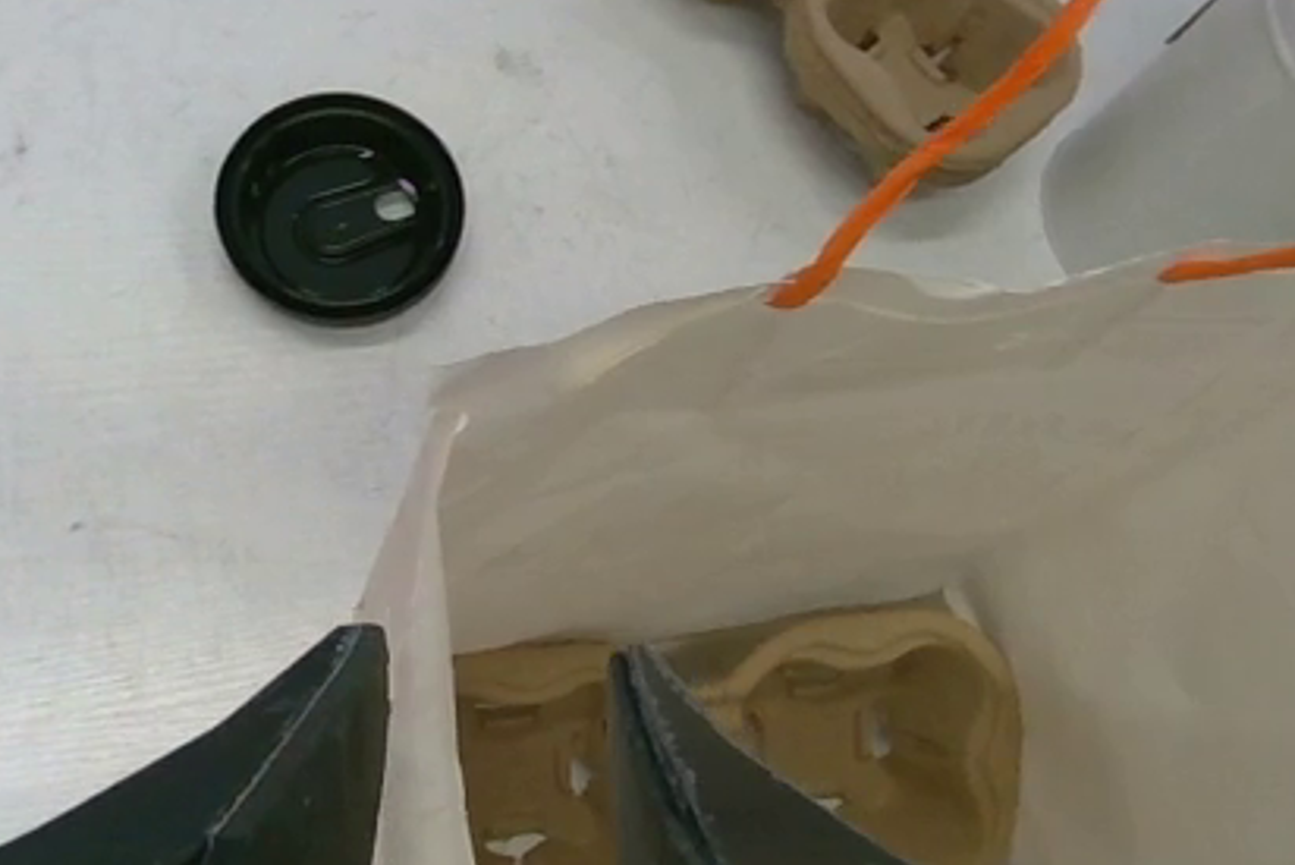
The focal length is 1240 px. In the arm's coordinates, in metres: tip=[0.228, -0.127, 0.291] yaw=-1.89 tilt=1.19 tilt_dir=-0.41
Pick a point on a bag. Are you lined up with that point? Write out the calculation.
Bag: at (1045, 476)
Where the gripper would land if it went straight down: (356, 811)
Offset right in the picture ~ 0.167 m
Offset up in the picture ~ 0.079 m
Picture right, in the arm's axes = (cos(yaw), sin(yaw)) = (cos(-1.89), sin(-1.89)) = (-0.314, -0.949)
Picture up, in the arm's axes = (-sin(yaw), cos(yaw)) = (0.949, -0.314)
Move = offset right * picture right + offset up * picture up = 0.167 * (-0.314, -0.949) + 0.079 * (0.949, -0.314) = (0.023, -0.183) m
Goal = tip + move = (0.228, -0.127) + (0.023, -0.183) = (0.251, -0.310) m
Length of the move = sqrt(0.023**2 + (-0.183)**2) = 0.184 m
Lined up (within 0.02 m)? 0.184 >= 0.02, so no
